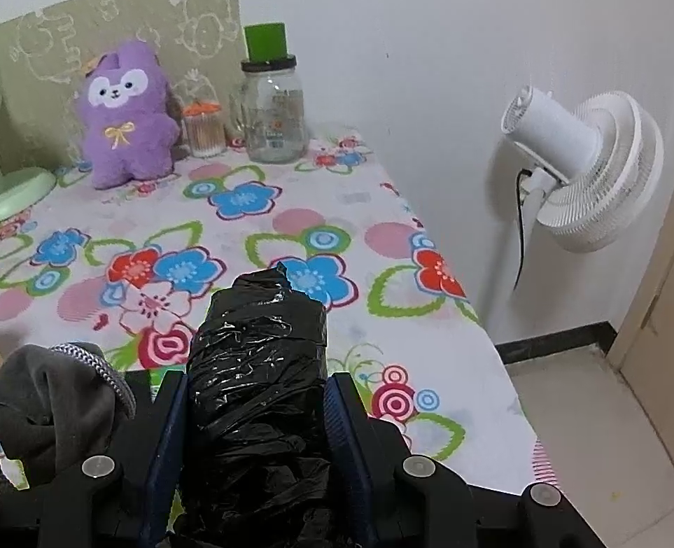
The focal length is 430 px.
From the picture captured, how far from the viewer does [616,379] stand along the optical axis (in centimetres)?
112.9

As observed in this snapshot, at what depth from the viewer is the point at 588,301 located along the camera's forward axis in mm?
1106

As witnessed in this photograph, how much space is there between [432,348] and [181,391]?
22.4 cm

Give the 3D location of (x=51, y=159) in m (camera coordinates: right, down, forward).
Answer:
(-0.489, -0.206, 0.612)

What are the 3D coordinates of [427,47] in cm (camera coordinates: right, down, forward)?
(16.6, -37.2, 64.2)

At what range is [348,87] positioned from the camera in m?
0.661

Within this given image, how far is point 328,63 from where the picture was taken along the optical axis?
2.072 ft

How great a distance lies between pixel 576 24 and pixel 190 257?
2.670ft

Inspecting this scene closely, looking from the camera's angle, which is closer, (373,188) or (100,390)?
(100,390)

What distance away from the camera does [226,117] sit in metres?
0.636

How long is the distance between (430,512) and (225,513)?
0.048 meters

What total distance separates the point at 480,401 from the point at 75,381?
23.5 cm

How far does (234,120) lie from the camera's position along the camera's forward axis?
25.09 inches

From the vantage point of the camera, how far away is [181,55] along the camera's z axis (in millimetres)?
575

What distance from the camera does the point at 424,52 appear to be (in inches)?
25.43

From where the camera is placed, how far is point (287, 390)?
0.357 feet

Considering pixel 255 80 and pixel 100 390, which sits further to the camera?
pixel 255 80

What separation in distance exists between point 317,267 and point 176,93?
0.433 metres

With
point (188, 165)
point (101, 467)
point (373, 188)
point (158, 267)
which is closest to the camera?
point (101, 467)

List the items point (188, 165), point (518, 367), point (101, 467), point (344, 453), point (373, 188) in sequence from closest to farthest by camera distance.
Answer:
point (101, 467), point (344, 453), point (373, 188), point (188, 165), point (518, 367)

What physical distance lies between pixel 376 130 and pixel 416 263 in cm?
40.9

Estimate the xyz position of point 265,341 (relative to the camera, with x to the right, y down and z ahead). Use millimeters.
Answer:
(-19, 19, 117)

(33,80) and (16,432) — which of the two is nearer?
(16,432)
